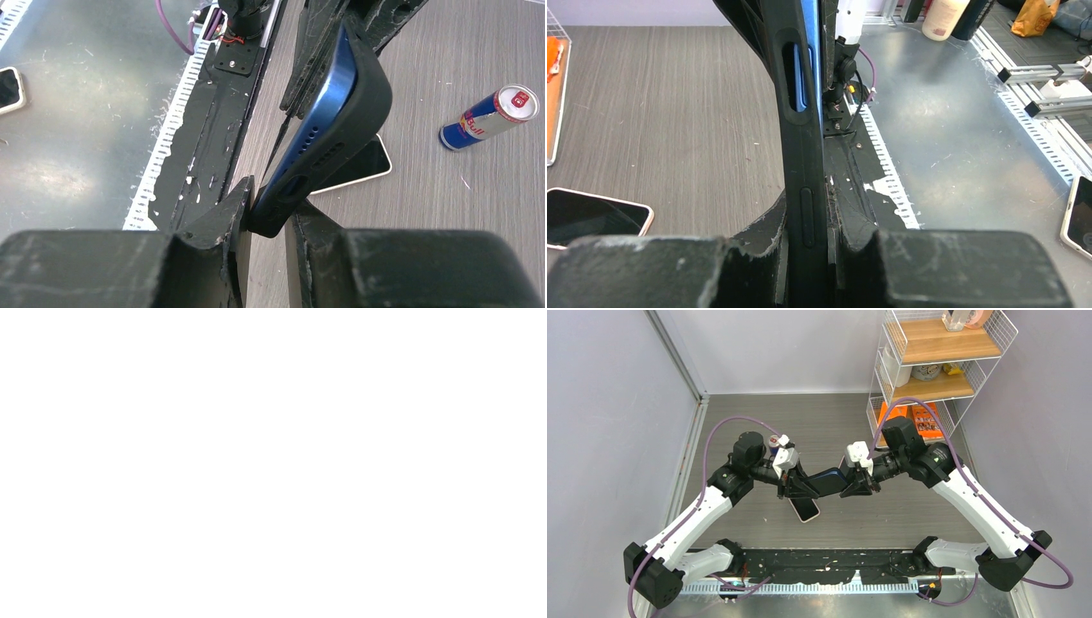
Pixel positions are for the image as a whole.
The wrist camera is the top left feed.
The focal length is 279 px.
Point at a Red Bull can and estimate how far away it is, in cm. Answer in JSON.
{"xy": [492, 117], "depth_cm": 36.5}
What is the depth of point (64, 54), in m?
0.503
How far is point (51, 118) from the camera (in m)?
0.465
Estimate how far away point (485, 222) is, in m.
0.439
